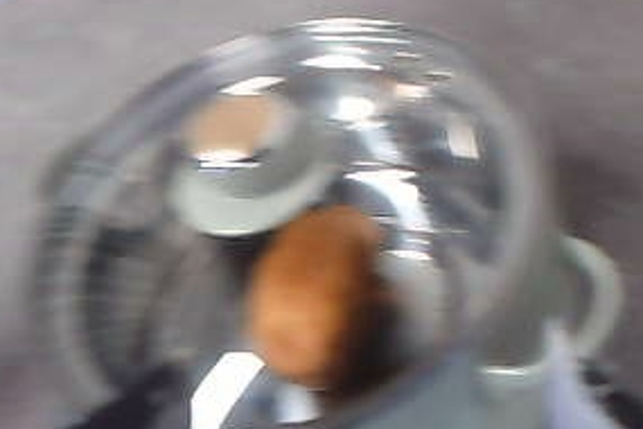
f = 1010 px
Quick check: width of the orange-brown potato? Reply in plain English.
0.058 meters wide.
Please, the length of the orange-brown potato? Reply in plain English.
close to 0.086 meters
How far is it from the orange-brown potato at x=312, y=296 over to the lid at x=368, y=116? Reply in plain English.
That's roughly 0.109 meters.
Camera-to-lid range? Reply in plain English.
0.521 meters, roughly.
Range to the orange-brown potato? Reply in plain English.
I'd say 0.459 meters.
